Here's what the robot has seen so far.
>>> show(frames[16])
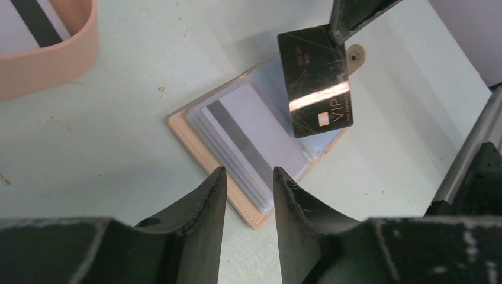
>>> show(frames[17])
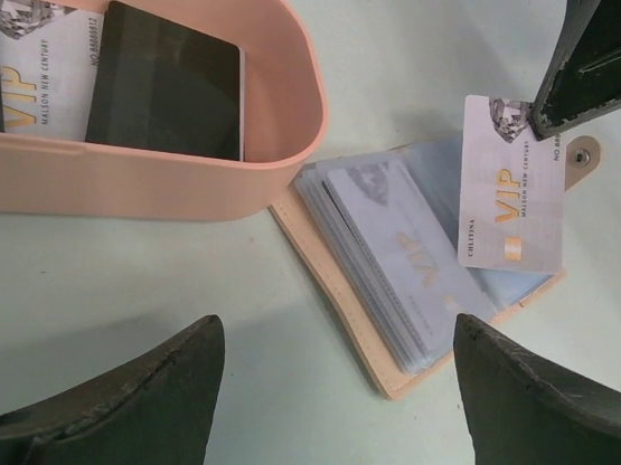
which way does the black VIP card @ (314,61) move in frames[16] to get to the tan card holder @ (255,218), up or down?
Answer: Down.
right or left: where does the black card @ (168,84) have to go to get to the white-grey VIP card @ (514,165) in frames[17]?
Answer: Right.
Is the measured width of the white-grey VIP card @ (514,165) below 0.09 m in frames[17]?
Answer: Yes.
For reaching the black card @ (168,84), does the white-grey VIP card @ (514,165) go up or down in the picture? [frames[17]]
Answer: Up.
